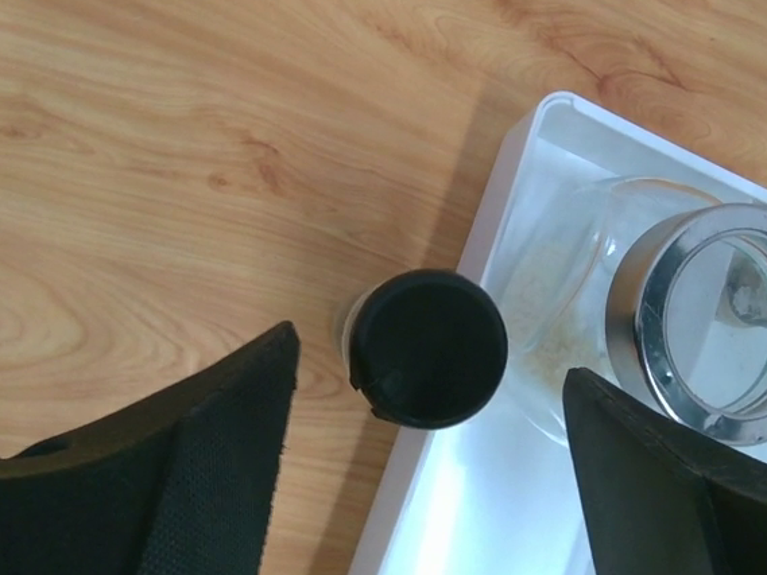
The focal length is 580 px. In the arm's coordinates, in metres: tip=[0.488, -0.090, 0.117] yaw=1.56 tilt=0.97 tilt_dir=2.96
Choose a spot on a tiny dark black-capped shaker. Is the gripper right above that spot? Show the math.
Tiny dark black-capped shaker: at (422, 335)
Going straight down, the gripper lands at: (428, 372)
Offset right in the image ≈ -0.003 m
Offset up in the image ≈ 0.010 m
Image right, in the arm's axes = (cos(yaw), sin(yaw)) = (cos(1.56), sin(1.56)) = (0.011, 1.000)
Image up, in the arm's axes = (-sin(yaw), cos(yaw)) = (-1.000, 0.011)
Move = offset right × image right + offset up × image up = -0.003 × (0.011, 1.000) + 0.010 × (-1.000, 0.011) = (-0.010, -0.003) m
Target = tip + move = (0.488, -0.090) + (-0.010, -0.003) = (0.478, -0.093) m
Length of the move = √((-0.010)² + (-0.003)²) = 0.010 m
Lined up (within 0.02 m)? 0.010 < 0.02, so yes
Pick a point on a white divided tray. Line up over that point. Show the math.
White divided tray: at (473, 551)
Going straight down, the gripper lands at: (428, 372)
Offset right in the image ≈ 0.045 m
Offset up in the image ≈ -0.082 m
Image right, in the arm's axes = (cos(yaw), sin(yaw)) = (cos(1.56), sin(1.56)) = (0.011, 1.000)
Image up, in the arm's axes = (-sin(yaw), cos(yaw)) = (-1.000, 0.011)
Move = offset right × image right + offset up × image up = 0.045 × (0.011, 1.000) + (-0.082) × (-1.000, 0.011) = (0.082, 0.044) m
Target = tip + move = (0.488, -0.090) + (0.082, 0.044) = (0.570, -0.046) m
Length of the move = √(0.082² + 0.044²) = 0.093 m
Lined up to begin with (within 0.02 m)? 0.093 ≥ 0.02, so no
